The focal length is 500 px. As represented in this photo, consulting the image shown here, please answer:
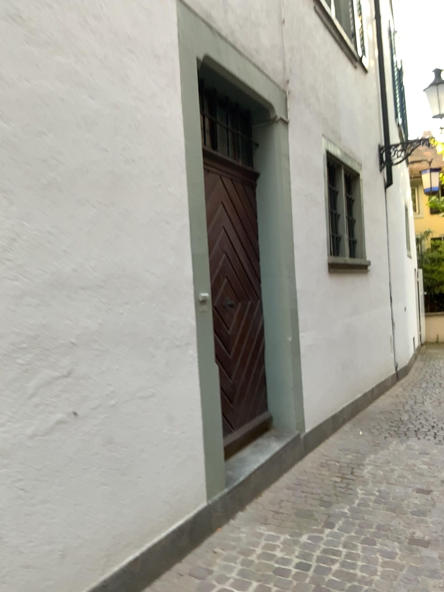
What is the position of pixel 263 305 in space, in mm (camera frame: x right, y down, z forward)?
(377, 139, 4395)

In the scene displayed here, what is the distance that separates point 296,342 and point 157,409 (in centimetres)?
211

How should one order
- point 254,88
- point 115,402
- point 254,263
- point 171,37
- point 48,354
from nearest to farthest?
point 48,354 < point 115,402 < point 171,37 < point 254,88 < point 254,263

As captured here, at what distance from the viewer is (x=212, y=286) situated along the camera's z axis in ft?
12.1

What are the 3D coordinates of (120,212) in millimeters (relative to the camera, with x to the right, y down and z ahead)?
(-485, -370, 2393)

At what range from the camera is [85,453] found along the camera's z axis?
2.11 metres

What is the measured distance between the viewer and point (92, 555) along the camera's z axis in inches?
83.1

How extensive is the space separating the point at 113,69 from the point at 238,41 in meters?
1.61

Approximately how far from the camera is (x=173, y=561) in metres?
2.53

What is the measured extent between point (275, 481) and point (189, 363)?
1.33 m

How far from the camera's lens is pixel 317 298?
16.0 feet

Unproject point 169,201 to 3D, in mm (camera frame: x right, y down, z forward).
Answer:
(-291, -492, 2770)

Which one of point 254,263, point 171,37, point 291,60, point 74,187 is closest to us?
point 74,187

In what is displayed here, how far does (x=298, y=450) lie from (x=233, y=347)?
3.59 feet

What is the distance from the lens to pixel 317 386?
477 cm

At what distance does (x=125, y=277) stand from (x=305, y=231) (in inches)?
106

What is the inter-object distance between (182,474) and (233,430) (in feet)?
3.69

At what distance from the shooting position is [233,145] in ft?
13.2

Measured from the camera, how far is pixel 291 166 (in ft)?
14.8

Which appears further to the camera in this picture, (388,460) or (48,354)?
(388,460)

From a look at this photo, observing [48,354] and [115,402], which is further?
[115,402]

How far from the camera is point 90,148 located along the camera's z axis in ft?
7.29

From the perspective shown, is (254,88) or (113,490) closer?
(113,490)
